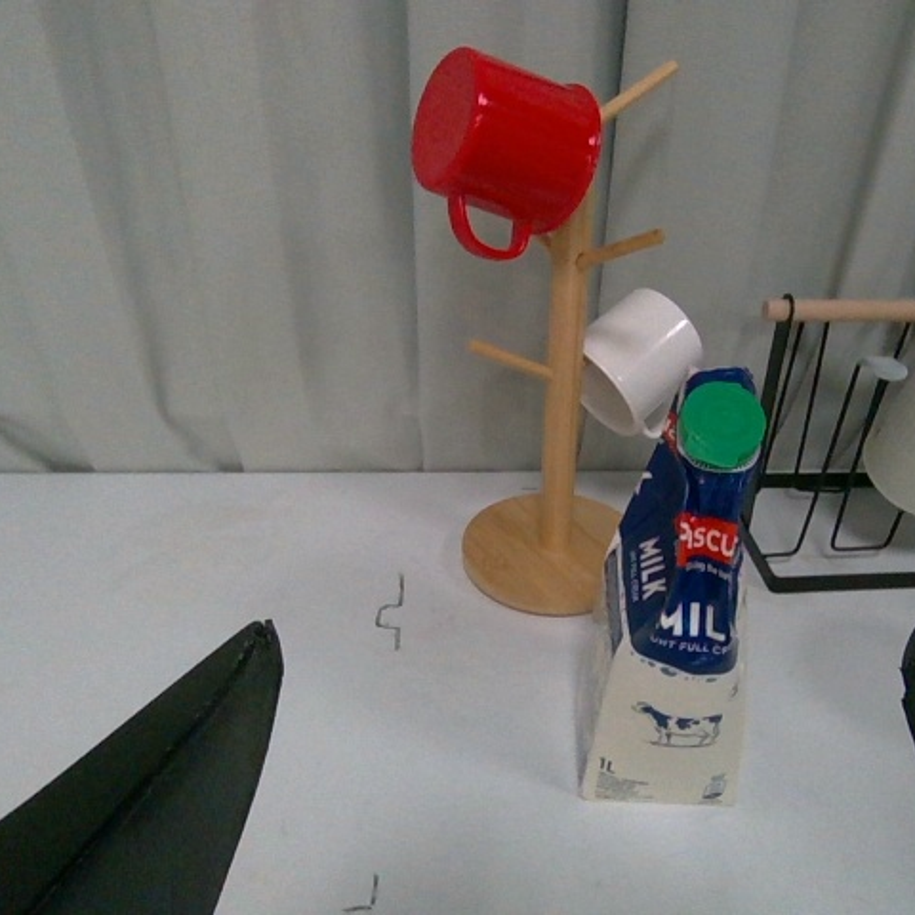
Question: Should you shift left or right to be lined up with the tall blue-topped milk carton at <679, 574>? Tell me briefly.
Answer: I'd say right.

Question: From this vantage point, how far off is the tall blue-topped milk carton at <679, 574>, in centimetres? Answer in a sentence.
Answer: The tall blue-topped milk carton at <679, 574> sits about 27.9 centimetres away.

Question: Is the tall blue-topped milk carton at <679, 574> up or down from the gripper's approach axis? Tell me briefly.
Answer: You'd move down.

